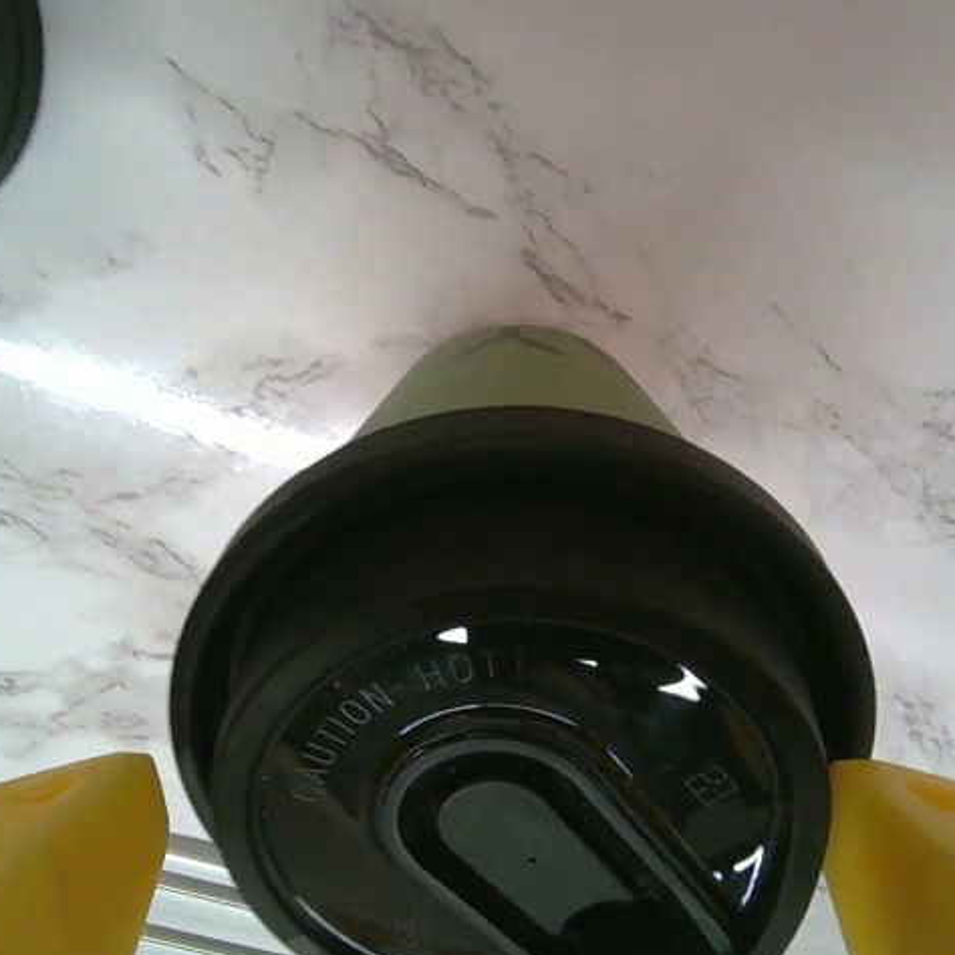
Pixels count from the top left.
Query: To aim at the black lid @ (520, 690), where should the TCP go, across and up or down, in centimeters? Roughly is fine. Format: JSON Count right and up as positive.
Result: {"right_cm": 0, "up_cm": 2}
